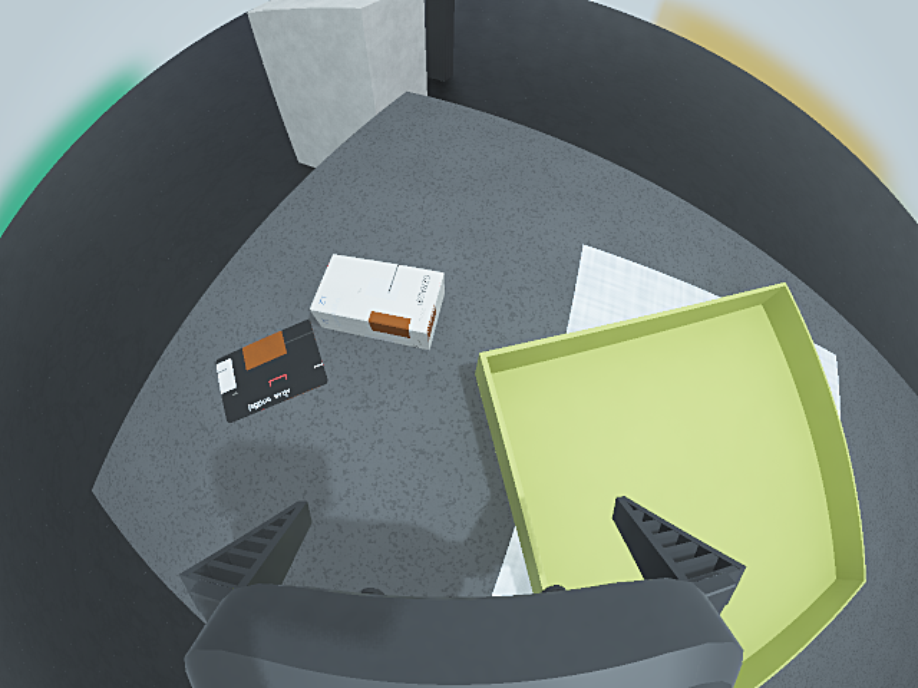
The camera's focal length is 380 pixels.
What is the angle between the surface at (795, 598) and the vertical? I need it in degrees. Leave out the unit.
90
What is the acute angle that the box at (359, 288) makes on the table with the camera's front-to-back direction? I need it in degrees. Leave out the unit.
81
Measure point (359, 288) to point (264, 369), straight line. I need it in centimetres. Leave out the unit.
9.5
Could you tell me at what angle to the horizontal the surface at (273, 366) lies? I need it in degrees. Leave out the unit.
0
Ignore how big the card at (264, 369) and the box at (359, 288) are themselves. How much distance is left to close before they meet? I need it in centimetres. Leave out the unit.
0.7
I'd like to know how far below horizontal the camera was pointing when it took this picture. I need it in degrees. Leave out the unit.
68
